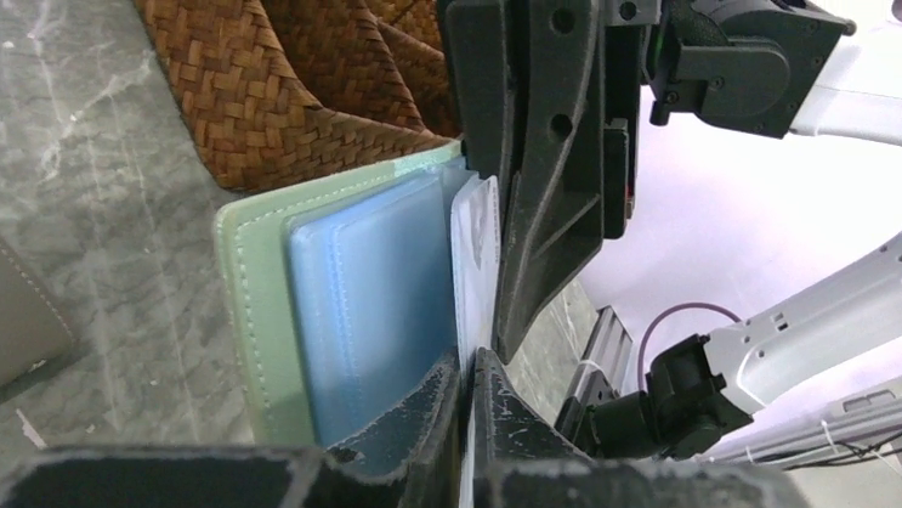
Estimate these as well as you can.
Q: Which way must the camera pan, left or right, for the leather wallet at pixel column 24, row 328 to leave the frame without ever passing the middle?
A: Right.
Q: If the image were mistakenly rotated a full 360 degrees, which side of centre would the leather wallet at pixel column 24, row 328 land on, right or left?
A: Left.
